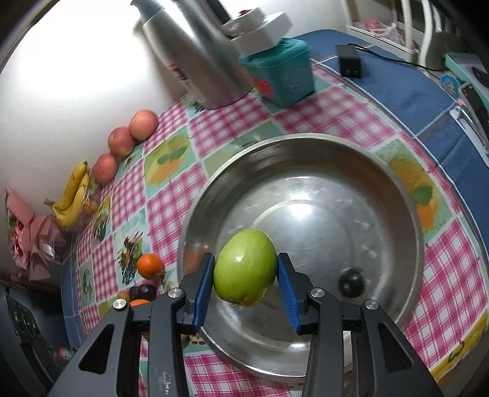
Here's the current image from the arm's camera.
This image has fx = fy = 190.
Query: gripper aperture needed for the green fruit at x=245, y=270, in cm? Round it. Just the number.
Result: 4
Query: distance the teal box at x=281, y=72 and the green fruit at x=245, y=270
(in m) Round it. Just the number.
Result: 0.22
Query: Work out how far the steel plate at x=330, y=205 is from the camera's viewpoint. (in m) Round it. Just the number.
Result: 0.17
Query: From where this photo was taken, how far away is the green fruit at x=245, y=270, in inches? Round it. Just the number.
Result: 4
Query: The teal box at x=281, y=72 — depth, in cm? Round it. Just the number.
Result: 18
